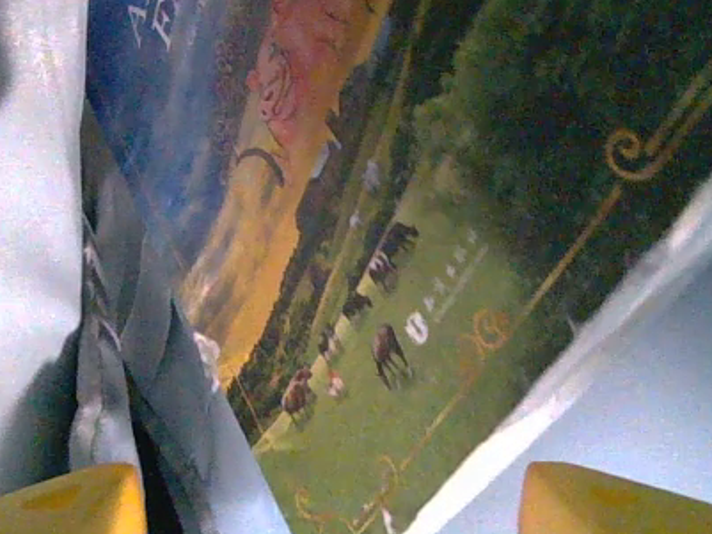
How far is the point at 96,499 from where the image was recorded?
0.256 ft

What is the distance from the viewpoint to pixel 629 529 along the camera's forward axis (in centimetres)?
7.3

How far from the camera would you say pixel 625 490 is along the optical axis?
0.082 m

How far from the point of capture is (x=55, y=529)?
0.233ft

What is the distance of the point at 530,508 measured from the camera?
0.091 metres
